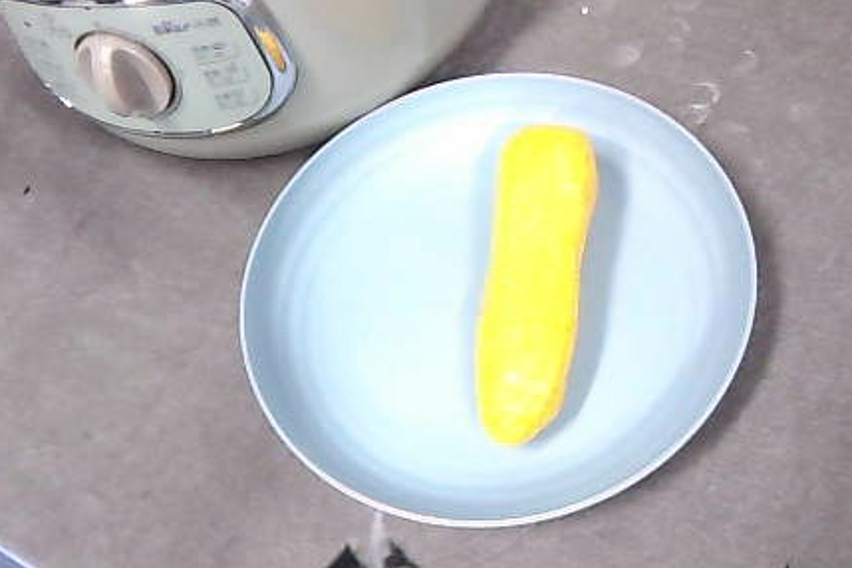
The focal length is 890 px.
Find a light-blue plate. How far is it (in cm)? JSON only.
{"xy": [364, 277], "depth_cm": 38.6}
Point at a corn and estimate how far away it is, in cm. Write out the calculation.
Pixel: (545, 187)
Edge pixels: (512, 444), (554, 127)
Size in pixels = √((554 − 512)² + (444 − 127)²) = 320 px
Physical size ≈ 12.6 cm
Depth = focal length × physical size ÷ size in pixels = 890 × 12.6 ÷ 320 = 35.0 cm
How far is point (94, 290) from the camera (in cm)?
42.5
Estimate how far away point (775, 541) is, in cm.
31.0
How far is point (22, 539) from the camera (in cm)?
38.0
